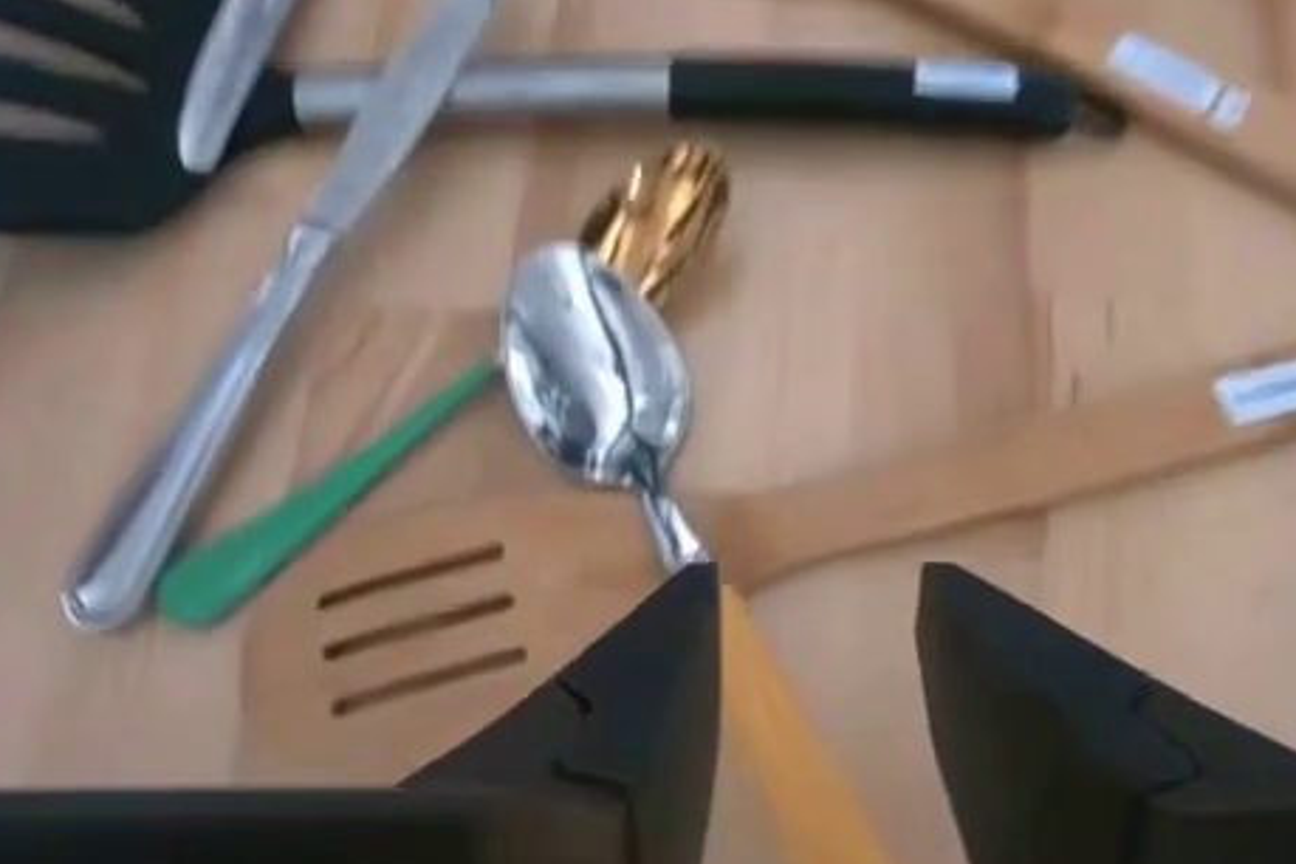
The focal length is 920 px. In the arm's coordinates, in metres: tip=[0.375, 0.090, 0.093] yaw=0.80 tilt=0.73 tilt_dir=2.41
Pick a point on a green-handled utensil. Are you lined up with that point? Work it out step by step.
Green-handled utensil: pixel (317, 506)
Going straight down, the gripper lands at: (805, 695)
Error right in the picture ≈ -0.120 m
Error up in the picture ≈ 0.044 m
Picture right, in the arm's axes = (cos(yaw), sin(yaw)) = (cos(0.80), sin(0.80)) = (0.697, 0.717)
Picture up, in the arm's axes = (-sin(yaw), cos(yaw)) = (-0.717, 0.697)
Move = error right * picture right + error up * picture up = -0.120 * (0.697, 0.717) + 0.044 * (-0.717, 0.697) = (-0.115, -0.055) m
Target = tip + move = (0.375, 0.090) + (-0.115, -0.055) = (0.260, 0.035) m
Length of the move = sqrt((-0.115)^2 + (-0.055)^2) = 0.127 m
Lined up (within 0.02 m)? 0.127 >= 0.02, so no
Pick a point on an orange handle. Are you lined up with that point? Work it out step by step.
Orange handle: pixel (800, 775)
Going straight down, the gripper lands at: (805, 695)
Error right in the picture ≈ -0.002 m
Error up in the picture ≈ -0.017 m
Picture right, in the arm's axes = (cos(yaw), sin(yaw)) = (cos(0.80), sin(0.80)) = (0.697, 0.717)
Picture up, in the arm's axes = (-sin(yaw), cos(yaw)) = (-0.717, 0.697)
Move = error right * picture right + error up * picture up = -0.002 * (0.697, 0.717) + (-0.017) * (-0.717, 0.697) = (0.011, -0.013) m
Target = tip + move = (0.375, 0.090) + (0.011, -0.013) = (0.386, 0.077) m
Length of the move = sqrt(0.011^2 + (-0.013)^2) = 0.017 m
Lined up (within 0.02 m)? 0.017 < 0.02, so yes
